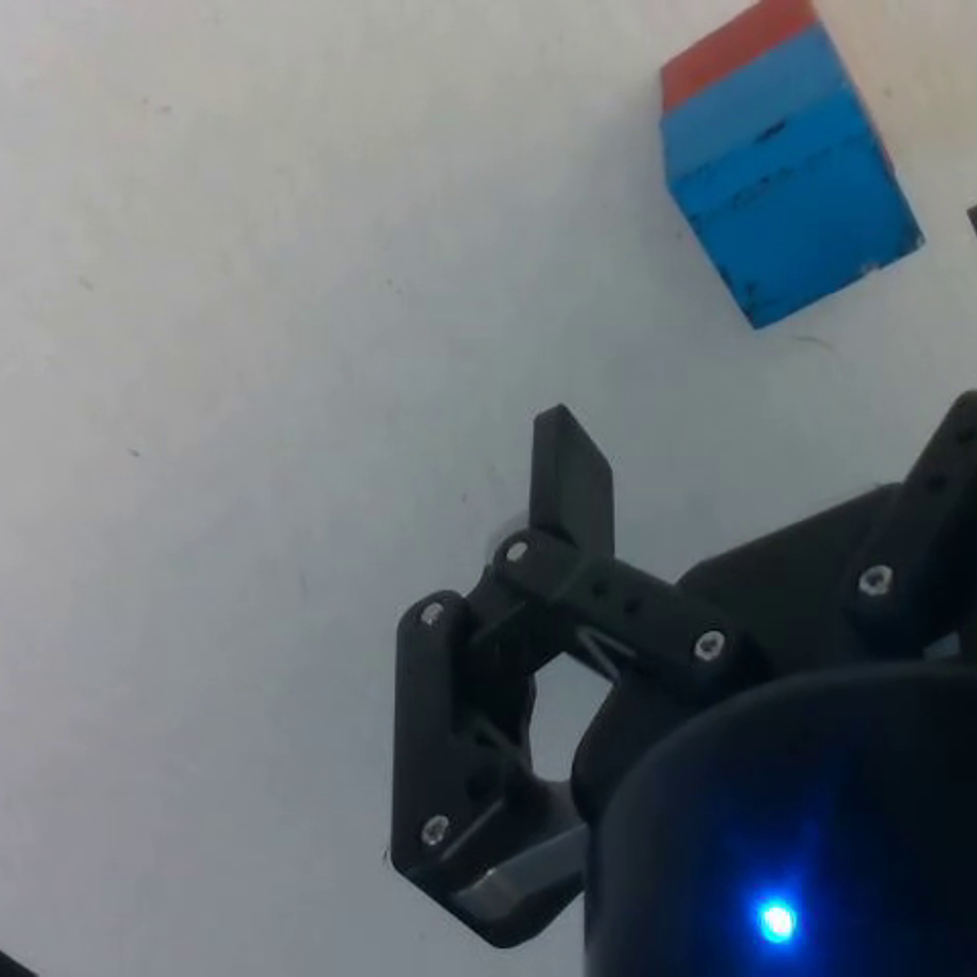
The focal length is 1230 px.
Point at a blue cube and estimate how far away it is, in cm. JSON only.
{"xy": [786, 176], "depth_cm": 30.5}
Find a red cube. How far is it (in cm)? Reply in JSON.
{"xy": [733, 49], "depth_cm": 35.5}
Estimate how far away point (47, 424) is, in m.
0.468
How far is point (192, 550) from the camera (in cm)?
50.4
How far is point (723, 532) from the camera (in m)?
0.497
